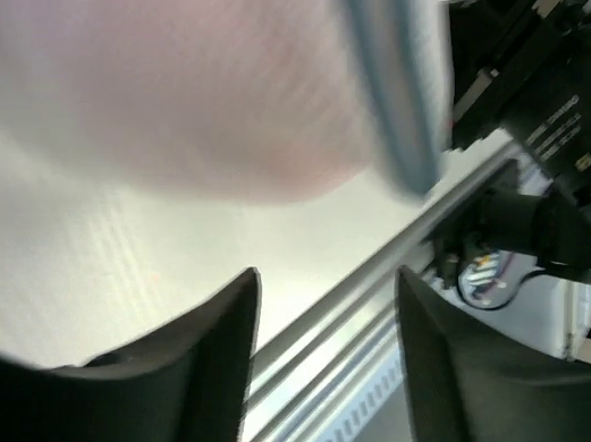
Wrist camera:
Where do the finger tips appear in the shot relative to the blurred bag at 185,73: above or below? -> below
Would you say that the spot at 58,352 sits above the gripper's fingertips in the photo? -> no
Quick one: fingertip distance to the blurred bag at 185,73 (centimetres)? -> 13.3 centimeters
